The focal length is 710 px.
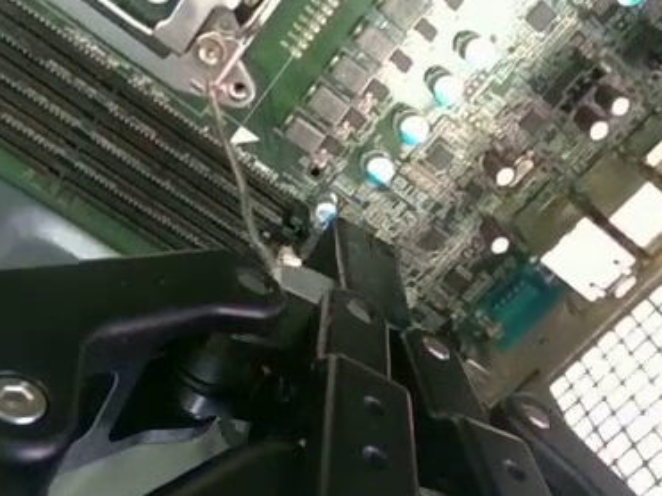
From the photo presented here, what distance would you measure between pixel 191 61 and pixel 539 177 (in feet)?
0.360

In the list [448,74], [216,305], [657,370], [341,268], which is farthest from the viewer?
[448,74]

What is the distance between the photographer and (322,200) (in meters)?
0.215

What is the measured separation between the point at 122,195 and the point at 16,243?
0.035 metres

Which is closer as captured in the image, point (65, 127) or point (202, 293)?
point (202, 293)

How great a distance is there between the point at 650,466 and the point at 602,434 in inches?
0.72

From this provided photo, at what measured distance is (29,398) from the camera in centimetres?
6.9

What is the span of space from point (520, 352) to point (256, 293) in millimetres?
139

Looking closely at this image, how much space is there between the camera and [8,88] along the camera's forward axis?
199 mm

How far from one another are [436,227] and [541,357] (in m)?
0.052

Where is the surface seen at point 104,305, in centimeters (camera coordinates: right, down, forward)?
(-2.9, 0.7, 8.9)

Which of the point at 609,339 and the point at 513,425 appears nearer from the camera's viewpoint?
the point at 513,425

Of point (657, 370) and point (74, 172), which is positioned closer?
point (657, 370)

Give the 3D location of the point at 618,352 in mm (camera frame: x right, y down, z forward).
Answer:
(79, 29, 194)

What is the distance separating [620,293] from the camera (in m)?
0.204

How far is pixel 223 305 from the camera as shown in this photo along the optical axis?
0.338 ft

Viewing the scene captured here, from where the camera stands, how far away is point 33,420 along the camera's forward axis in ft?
0.221

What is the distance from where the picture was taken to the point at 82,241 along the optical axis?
0.722 ft

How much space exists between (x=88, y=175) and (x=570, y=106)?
0.464 ft

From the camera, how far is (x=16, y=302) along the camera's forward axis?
8.1 centimetres

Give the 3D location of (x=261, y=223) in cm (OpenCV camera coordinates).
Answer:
(-2.2, -0.7, 22.0)

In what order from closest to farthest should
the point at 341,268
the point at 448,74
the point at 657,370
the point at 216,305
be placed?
the point at 216,305 → the point at 341,268 → the point at 657,370 → the point at 448,74

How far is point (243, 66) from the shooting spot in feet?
0.663
